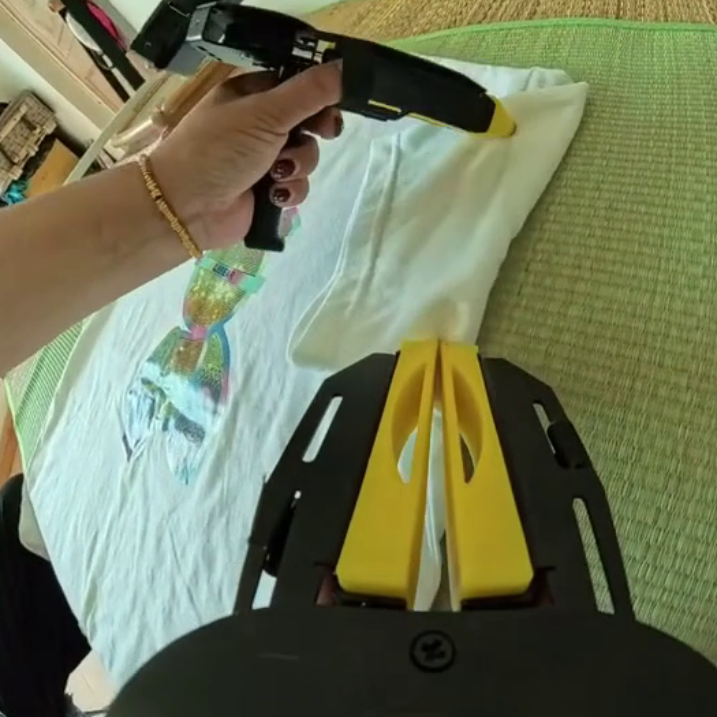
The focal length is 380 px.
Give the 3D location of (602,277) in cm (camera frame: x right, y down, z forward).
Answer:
(11.8, -4.0, 15.8)

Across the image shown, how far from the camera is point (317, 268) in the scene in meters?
0.26

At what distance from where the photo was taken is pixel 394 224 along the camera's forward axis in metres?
0.24

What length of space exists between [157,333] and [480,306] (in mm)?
311

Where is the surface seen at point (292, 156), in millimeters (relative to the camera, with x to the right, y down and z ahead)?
(-37, -104, 184)

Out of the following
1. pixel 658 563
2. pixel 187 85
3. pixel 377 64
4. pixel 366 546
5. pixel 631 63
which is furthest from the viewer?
pixel 187 85

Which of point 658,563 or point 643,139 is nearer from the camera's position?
point 658,563

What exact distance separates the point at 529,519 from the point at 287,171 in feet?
0.63

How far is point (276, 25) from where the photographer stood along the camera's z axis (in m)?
0.14

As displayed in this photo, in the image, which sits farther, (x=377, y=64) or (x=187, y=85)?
(x=187, y=85)

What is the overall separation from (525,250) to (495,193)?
1.75 inches

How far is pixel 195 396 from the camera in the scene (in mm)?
284

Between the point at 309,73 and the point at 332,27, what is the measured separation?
0.50 m

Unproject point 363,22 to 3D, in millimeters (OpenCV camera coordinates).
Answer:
(-17, -478, 428)

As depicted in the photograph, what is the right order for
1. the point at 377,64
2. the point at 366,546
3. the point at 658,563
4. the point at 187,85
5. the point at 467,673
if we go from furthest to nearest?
the point at 187,85, the point at 377,64, the point at 658,563, the point at 366,546, the point at 467,673

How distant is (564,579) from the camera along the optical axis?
5.2 centimetres

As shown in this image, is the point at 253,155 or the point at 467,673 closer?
the point at 467,673

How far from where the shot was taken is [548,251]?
0.589 feet

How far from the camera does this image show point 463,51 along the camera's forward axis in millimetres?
287

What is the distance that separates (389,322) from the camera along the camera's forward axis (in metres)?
0.21

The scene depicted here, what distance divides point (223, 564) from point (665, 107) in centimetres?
40.9

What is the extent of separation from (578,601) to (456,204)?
0.712 feet

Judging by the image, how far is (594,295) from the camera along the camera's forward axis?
0.519ft
